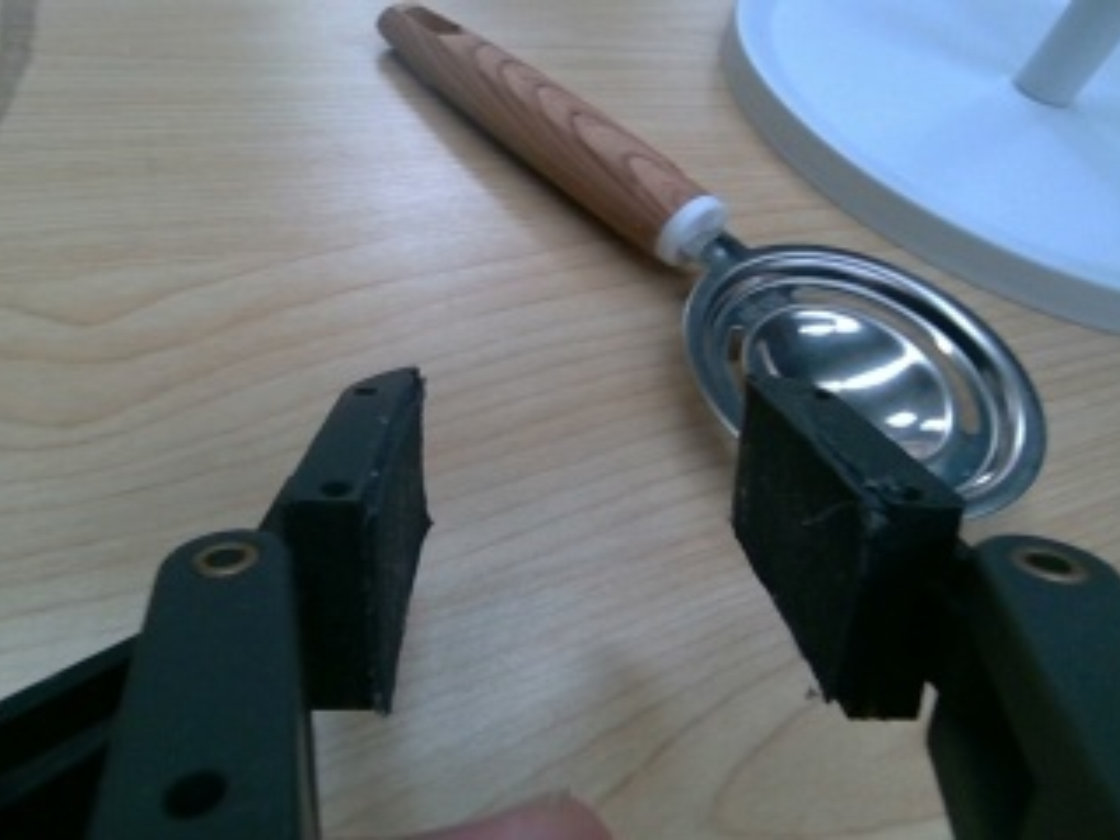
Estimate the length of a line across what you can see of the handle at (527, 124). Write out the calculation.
Physical size ~ 1.9 cm
Edges: (508, 150), (557, 85)
Apparent size = sqrt((557 - 508)**2 + (150 - 85)**2) = 81 px
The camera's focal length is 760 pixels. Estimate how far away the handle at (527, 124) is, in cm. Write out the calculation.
Depth = focal length * physical size / apparent size = 760 * 1.9 / 81 = 17.8 cm
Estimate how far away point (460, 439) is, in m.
0.145
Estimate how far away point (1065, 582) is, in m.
0.064
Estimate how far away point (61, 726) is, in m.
0.066
